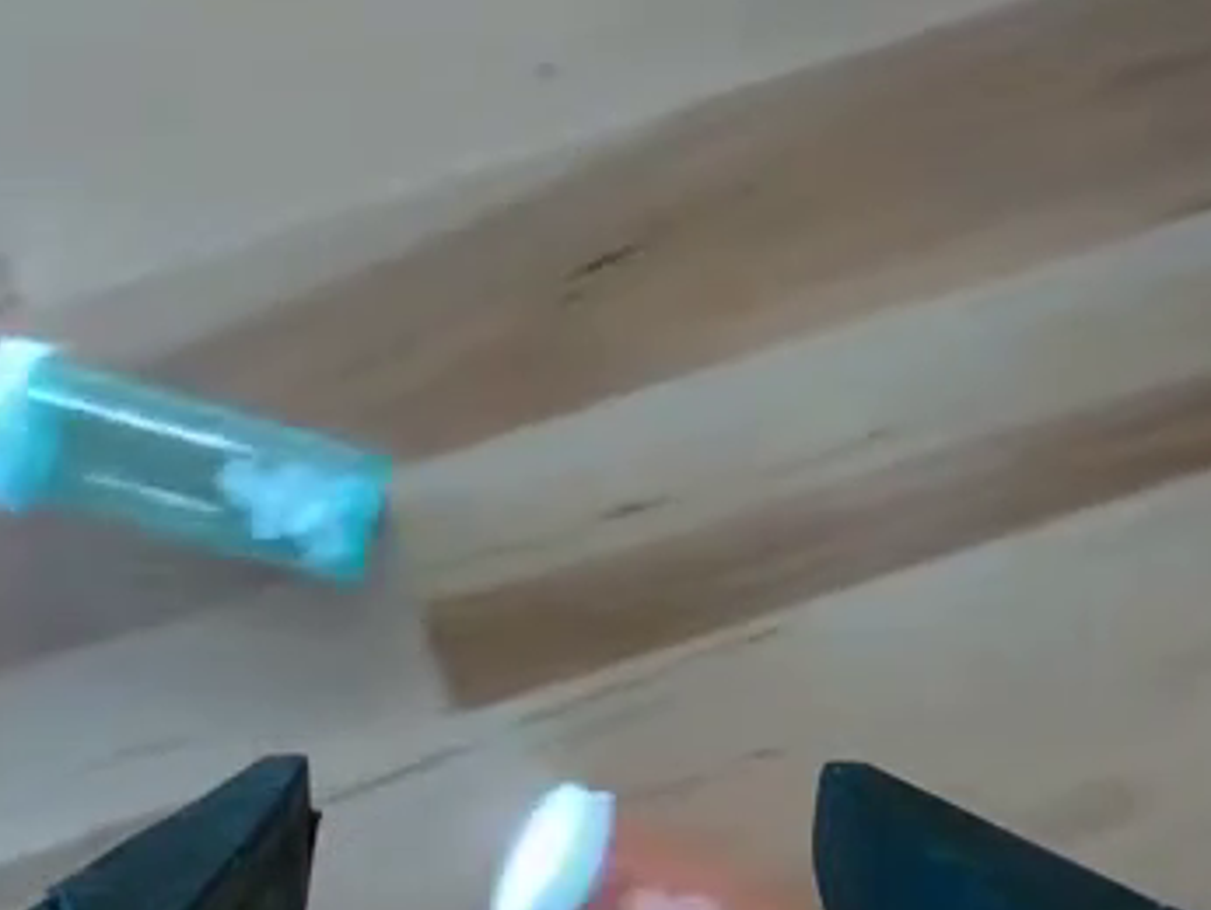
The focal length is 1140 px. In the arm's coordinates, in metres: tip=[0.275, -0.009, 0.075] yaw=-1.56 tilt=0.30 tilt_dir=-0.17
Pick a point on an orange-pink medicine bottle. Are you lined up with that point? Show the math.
Orange-pink medicine bottle: at (610, 894)
Where the gripper would land: (516, 701)
Error right in the picture ≈ 0.017 m
Error up in the picture ≈ -0.034 m
Picture right, in the arm's axes = (cos(yaw), sin(yaw)) = (cos(-1.56), sin(-1.56)) = (0.011, -1.000)
Picture up, in the arm's axes = (-sin(yaw), cos(yaw)) = (1.000, 0.011)
Move = error right × picture right + error up × picture up = 0.017 × (0.011, -1.000) + (-0.034) × (1.000, 0.011) = (-0.034, -0.017) m
Goal = tip + move = (0.275, -0.009) + (-0.034, -0.017) = (0.241, -0.026) m
Distance to move = √((-0.034)² + (-0.017)²) = 0.038 m
Lined up (within 0.02 m)? 0.038 ≥ 0.02, so no
